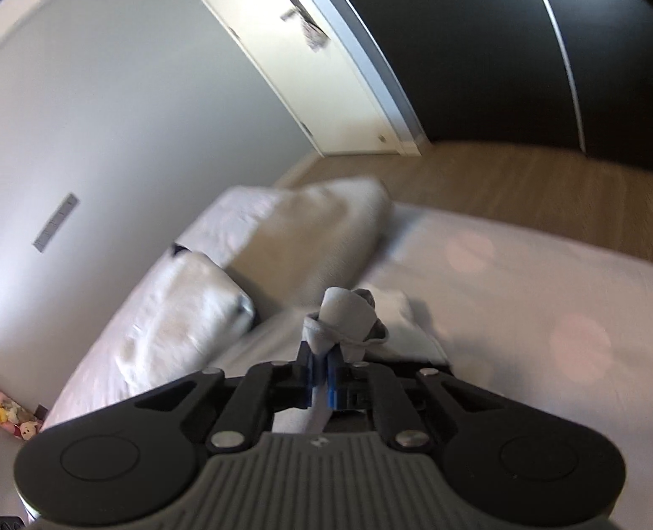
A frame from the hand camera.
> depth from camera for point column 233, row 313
0.383 metres.
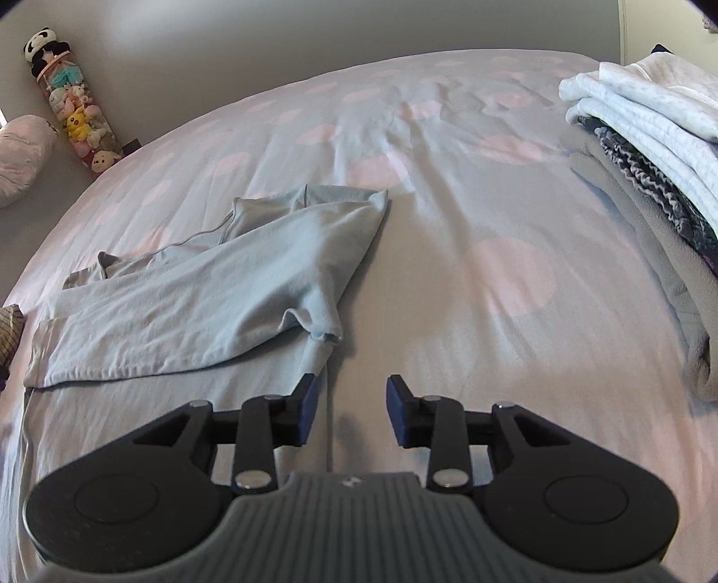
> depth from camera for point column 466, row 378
0.180 metres.
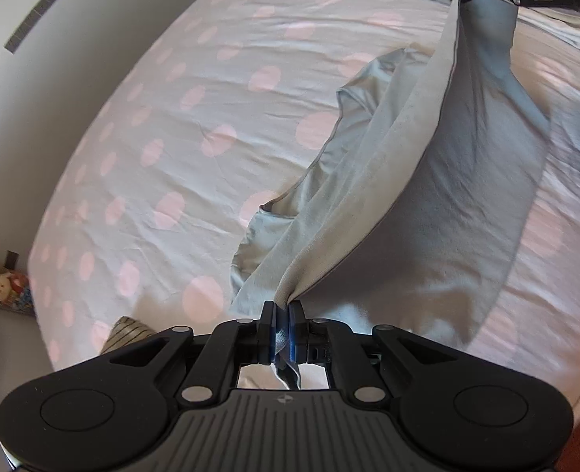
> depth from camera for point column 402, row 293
0.285 metres.
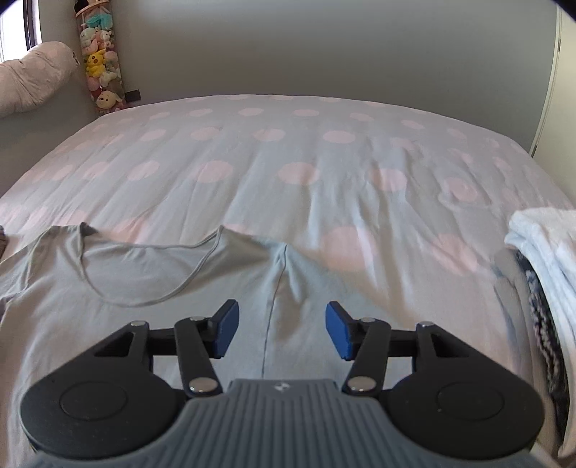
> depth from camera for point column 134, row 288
0.276 metres.
